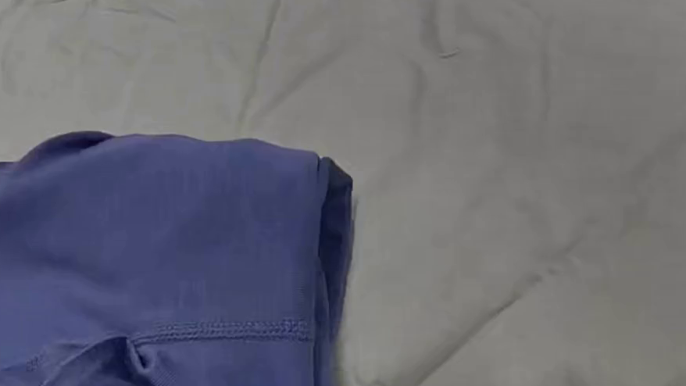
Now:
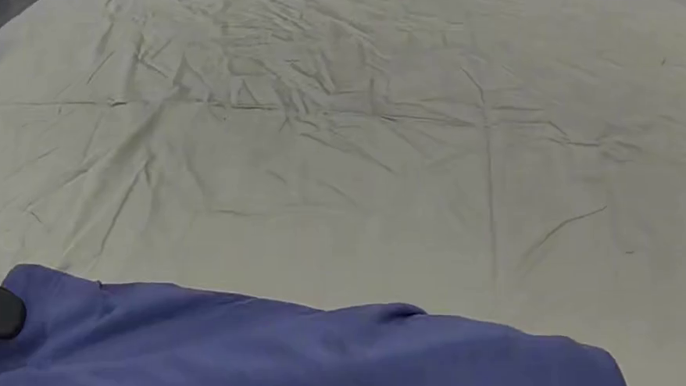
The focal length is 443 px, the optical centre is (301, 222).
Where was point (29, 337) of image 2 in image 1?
out of view
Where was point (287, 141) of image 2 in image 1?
[87, 17]
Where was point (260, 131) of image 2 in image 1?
[67, 16]
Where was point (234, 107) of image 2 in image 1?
[54, 1]
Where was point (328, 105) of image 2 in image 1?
out of view
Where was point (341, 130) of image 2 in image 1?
out of view
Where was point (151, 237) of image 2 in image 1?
out of view
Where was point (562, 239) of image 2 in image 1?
[349, 51]
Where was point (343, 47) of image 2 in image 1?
out of view
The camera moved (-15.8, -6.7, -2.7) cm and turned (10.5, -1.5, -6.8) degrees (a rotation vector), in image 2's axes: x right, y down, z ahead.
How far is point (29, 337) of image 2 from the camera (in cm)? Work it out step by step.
Same point in image 1: out of view, so can't triangulate
Depth ≈ 28.6 cm
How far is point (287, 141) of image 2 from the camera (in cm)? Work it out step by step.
Same point in image 1: (87, 17)
Lens distortion: too large to triangulate
Depth ≈ 41.8 cm
